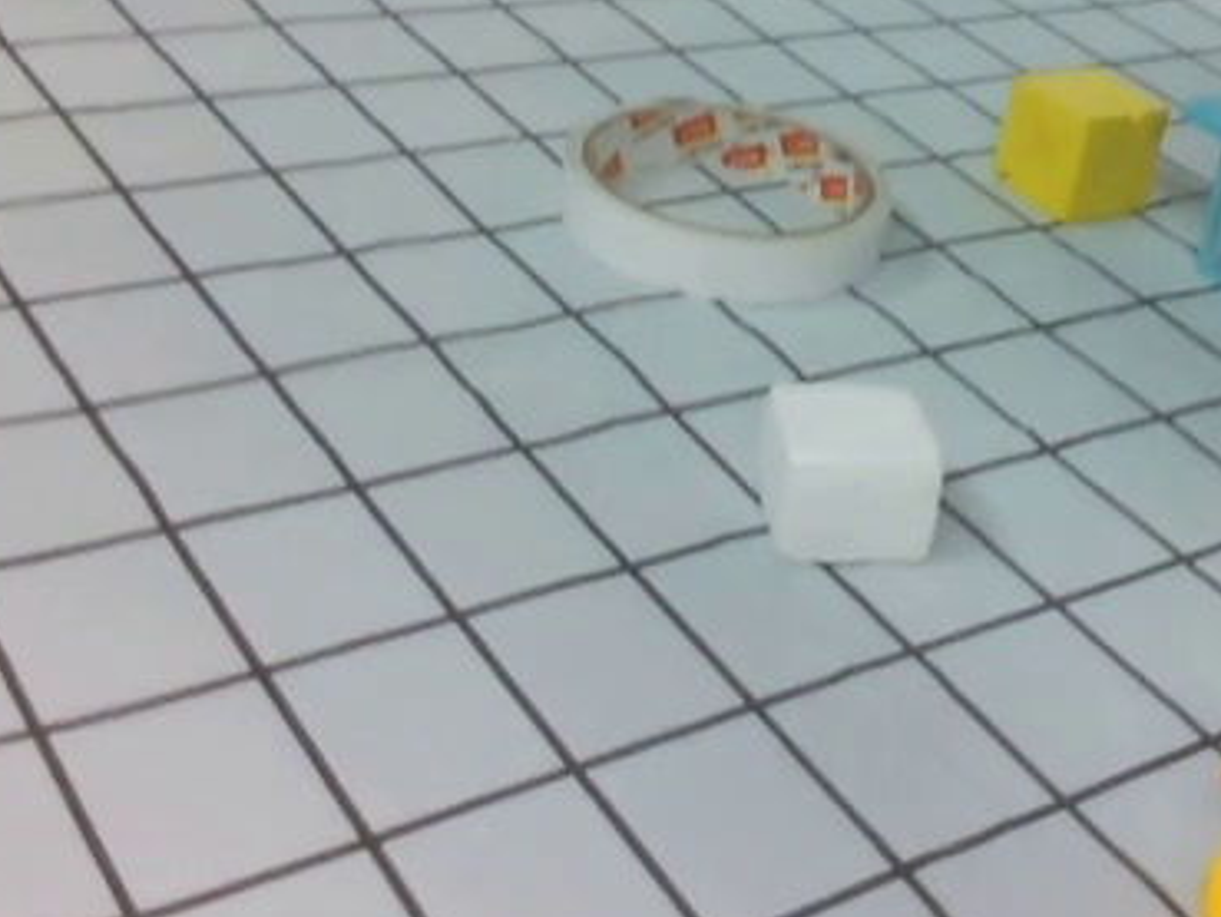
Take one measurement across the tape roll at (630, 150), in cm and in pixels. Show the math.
Actual size: about 8.9 cm
Edge pixels: (566, 178), (886, 227)
Apparent size = sqrt((886 - 566)^2 + (227 - 178)^2) = 324 px
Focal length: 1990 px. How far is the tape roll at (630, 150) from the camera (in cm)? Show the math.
Depth = focal length * actual size / apparent size = 1990 * 8.9 / 324 = 54.7 cm
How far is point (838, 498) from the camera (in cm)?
42.7
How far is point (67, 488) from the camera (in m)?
0.415
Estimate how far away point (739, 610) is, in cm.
41.2
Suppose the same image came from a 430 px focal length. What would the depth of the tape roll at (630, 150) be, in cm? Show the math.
Depth = focal length * actual size / apparent size = 430 * 8.9 / 324 = 11.8 cm
